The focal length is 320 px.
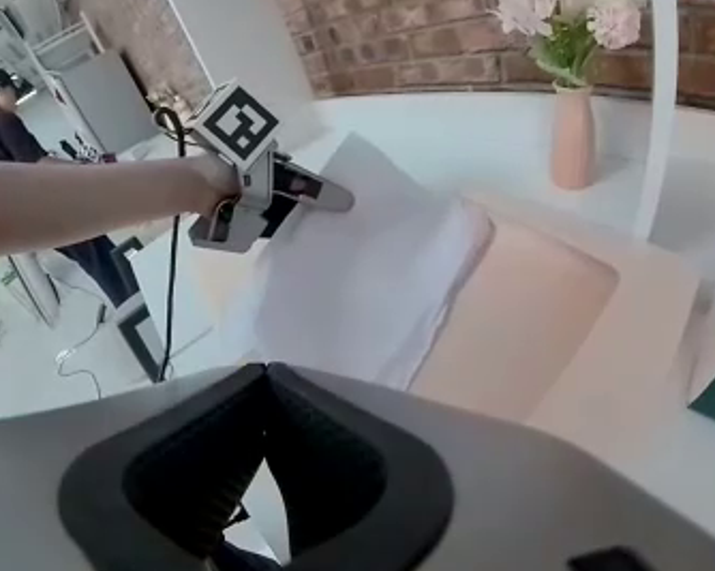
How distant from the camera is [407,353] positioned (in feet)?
1.018

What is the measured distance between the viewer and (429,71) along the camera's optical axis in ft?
1.850

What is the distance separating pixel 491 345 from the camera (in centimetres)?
29.3

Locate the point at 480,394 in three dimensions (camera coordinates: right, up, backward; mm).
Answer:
(100, -88, -268)

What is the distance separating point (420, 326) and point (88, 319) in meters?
2.373

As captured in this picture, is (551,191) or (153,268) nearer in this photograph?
(551,191)

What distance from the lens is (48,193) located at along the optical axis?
7.36 inches

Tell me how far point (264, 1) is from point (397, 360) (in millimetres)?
757

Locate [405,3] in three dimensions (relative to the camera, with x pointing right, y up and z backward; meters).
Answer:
(0.122, 0.506, -0.471)

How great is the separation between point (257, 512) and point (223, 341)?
0.193 metres

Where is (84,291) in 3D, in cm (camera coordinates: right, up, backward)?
(-211.0, -15.7, -200.3)

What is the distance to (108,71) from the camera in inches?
60.09

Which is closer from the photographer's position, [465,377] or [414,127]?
[465,377]

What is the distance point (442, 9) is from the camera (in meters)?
0.448

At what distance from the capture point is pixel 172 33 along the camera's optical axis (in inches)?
40.19

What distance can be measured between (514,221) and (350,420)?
1.054 ft

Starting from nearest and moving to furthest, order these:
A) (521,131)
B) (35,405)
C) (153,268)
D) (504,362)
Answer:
1. (504,362)
2. (521,131)
3. (153,268)
4. (35,405)

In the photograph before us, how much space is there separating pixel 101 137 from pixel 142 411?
262.0cm

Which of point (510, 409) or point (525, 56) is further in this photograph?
point (525, 56)

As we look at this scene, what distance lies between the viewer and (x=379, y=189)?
0.362 m

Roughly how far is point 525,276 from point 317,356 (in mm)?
219

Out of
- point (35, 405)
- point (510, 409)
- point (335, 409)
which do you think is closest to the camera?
point (335, 409)

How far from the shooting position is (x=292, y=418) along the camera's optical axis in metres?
0.095
